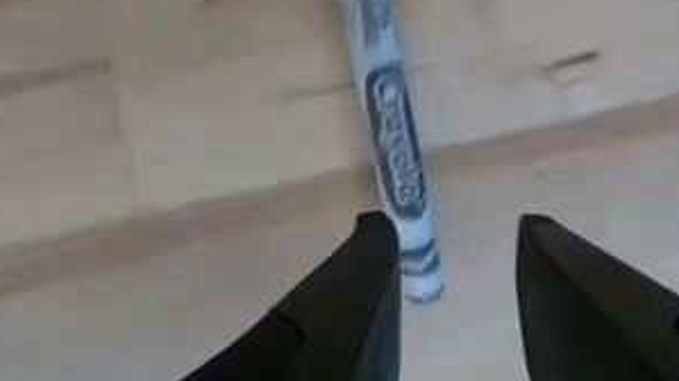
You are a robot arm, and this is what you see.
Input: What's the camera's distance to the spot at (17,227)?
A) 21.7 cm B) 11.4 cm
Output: B
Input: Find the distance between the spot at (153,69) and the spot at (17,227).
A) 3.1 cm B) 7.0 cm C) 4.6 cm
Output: A
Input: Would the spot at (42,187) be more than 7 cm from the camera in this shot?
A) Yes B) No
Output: A
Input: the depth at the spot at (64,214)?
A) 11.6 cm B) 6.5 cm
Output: A
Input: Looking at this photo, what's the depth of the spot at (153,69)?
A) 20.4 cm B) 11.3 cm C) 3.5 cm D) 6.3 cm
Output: B
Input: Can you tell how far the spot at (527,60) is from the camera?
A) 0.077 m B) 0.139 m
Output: B
